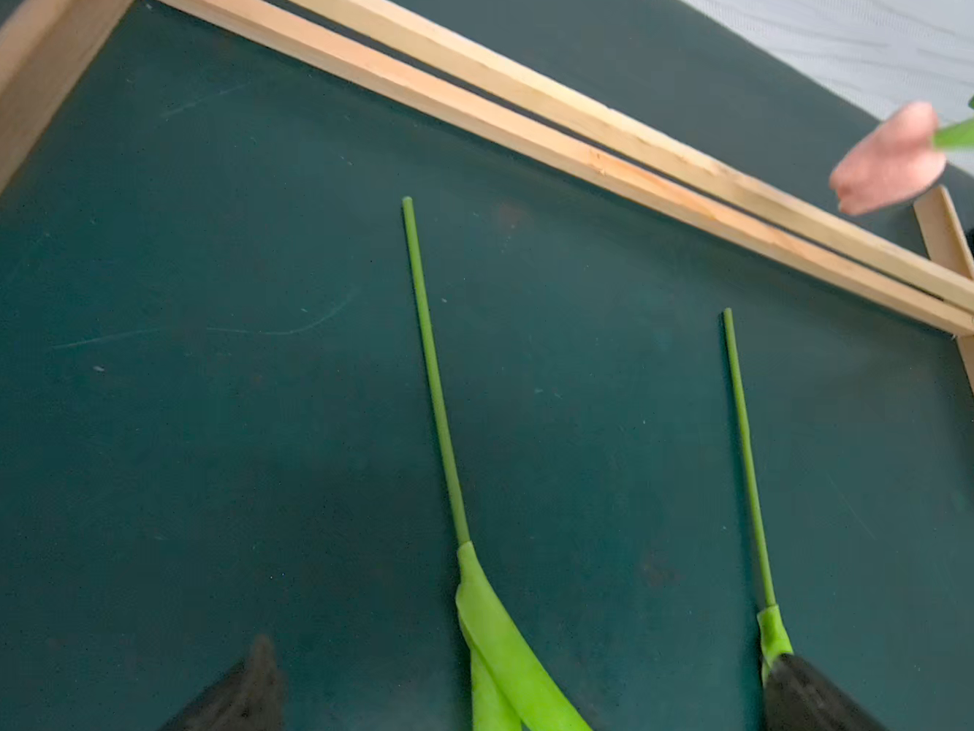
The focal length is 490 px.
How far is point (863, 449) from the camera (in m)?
0.31
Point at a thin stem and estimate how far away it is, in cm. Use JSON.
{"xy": [746, 445], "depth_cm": 27.0}
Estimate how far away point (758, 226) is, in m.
0.32
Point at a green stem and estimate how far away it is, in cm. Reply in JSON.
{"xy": [410, 220], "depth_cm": 23.9}
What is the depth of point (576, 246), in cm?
27.7
